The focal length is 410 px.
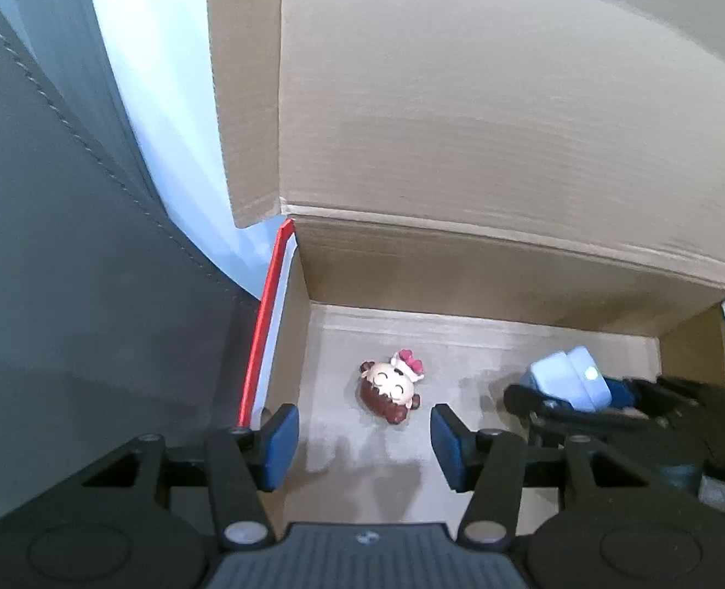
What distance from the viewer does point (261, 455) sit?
98 mm

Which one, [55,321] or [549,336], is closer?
[55,321]

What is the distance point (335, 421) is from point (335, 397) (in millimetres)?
16

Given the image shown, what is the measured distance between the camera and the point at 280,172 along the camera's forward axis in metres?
0.177

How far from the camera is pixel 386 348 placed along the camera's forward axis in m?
0.279

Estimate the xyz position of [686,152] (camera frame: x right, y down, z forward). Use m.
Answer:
(0.166, -0.077, 0.151)

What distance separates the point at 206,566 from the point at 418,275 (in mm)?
203

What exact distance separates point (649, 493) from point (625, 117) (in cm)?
16.5

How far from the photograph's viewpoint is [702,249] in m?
0.186

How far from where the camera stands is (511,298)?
258 mm

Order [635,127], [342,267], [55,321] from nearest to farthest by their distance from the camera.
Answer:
[55,321]
[635,127]
[342,267]

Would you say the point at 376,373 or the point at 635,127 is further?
the point at 376,373

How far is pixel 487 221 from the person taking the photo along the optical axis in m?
0.189

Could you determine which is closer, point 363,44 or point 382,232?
point 363,44

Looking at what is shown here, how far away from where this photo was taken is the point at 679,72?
0.415 feet

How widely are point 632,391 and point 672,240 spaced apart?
0.092m

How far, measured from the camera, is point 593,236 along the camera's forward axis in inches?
7.50

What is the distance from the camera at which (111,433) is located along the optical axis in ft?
0.480

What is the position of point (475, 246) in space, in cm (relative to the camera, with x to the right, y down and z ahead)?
(5.8, -2.5, 20.3)

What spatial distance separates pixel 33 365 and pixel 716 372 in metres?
0.381

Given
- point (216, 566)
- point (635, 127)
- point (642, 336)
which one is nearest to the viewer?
point (216, 566)

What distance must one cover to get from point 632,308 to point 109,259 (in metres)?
0.327

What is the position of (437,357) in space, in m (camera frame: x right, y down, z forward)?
(0.052, 0.043, 0.277)
